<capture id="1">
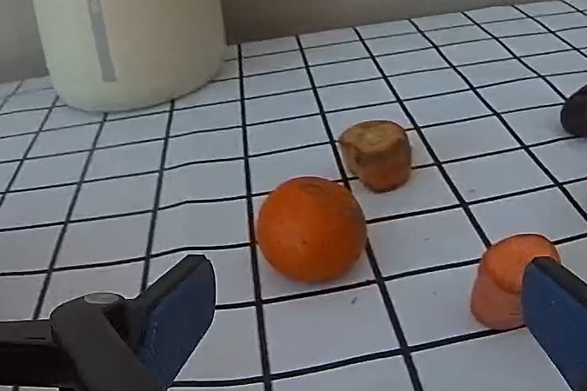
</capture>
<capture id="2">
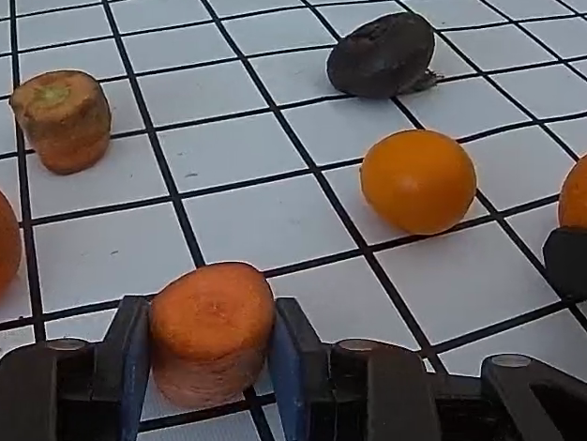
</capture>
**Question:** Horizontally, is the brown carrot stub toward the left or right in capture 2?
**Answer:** Left

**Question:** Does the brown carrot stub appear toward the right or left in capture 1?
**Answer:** Right

